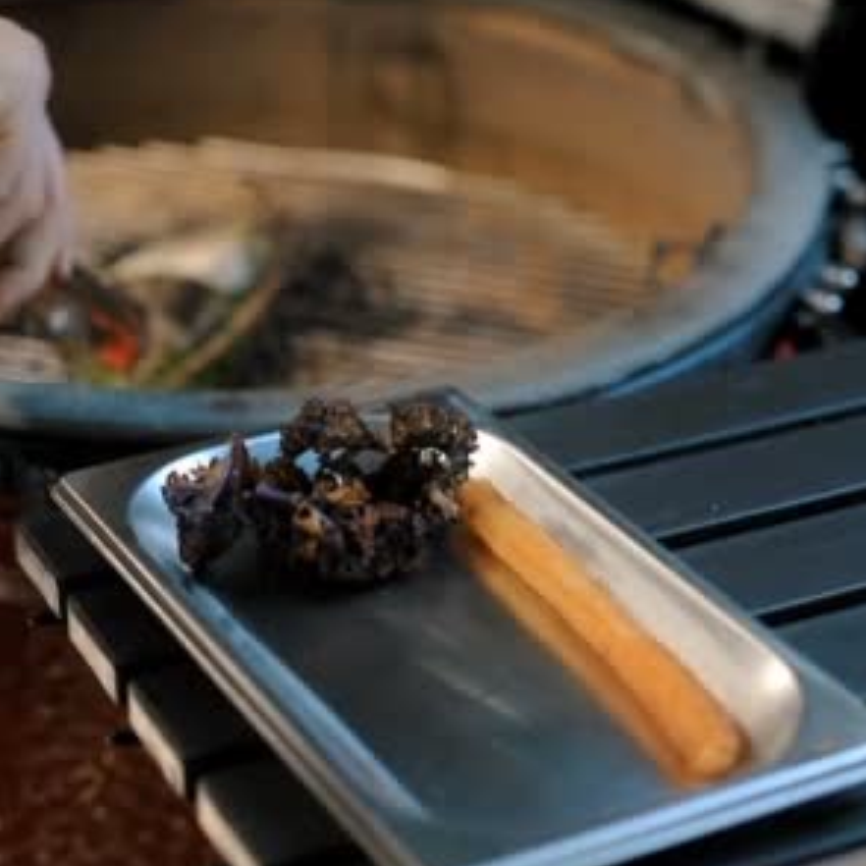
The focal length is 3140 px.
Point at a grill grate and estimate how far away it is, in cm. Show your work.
Location: (390, 251)
Endpoints: (78, 187), (684, 275)
Size in pixels = sqrt((684 - 78)^2 + (275 - 187)^2) = 612 px
True size ≈ 29.7 cm
Distance from the camera = focal length * true size / size in pixels = 3140 * 29.7 / 612 = 152.4 cm
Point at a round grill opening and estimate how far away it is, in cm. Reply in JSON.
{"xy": [284, 192], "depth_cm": 158.4}
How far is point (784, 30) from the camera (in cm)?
146.3
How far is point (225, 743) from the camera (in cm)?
96.2
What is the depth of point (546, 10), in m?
1.526
